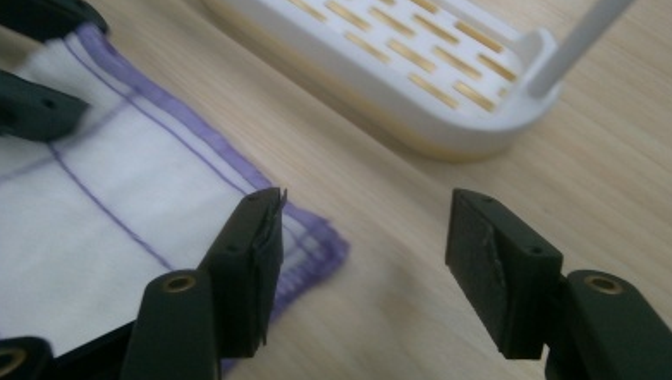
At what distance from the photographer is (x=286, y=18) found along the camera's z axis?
13.8cm

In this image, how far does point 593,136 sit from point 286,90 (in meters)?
0.129

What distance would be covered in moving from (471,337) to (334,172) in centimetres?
7.4

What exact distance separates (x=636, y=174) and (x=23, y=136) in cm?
23.1

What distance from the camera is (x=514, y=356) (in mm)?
74

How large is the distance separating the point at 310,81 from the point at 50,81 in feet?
0.318

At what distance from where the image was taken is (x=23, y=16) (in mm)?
132

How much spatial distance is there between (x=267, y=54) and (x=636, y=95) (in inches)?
6.41

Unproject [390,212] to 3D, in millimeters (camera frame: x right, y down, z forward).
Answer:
(20, 8, 138)

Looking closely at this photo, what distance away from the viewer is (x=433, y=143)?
0.136m

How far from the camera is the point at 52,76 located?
13.6 cm

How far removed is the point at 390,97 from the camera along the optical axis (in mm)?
132

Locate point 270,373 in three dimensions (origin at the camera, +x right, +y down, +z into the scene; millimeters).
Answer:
(-20, 58, 116)

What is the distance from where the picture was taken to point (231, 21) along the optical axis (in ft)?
0.527

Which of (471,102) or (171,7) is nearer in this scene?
(471,102)

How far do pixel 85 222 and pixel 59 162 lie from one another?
0.027 m

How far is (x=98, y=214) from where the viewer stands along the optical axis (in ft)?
0.426

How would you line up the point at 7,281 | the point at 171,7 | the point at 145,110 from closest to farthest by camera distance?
1. the point at 7,281
2. the point at 145,110
3. the point at 171,7

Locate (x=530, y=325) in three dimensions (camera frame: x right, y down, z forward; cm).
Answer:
(3.7, 2.6, 7.2)

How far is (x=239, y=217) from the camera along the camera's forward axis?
0.267 ft

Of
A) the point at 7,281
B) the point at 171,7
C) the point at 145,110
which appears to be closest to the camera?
the point at 7,281

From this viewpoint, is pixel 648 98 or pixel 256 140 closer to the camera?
pixel 256 140

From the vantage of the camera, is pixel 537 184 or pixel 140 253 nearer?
pixel 140 253
